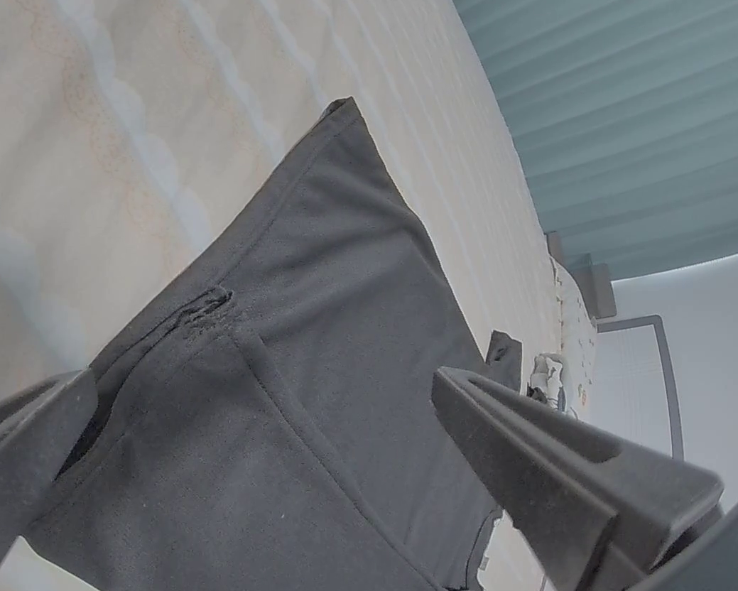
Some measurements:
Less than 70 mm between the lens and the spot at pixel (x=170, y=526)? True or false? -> false
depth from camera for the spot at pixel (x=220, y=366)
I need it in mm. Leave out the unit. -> 159
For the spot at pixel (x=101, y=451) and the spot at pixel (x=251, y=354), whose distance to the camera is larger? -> spot at pixel (x=251, y=354)
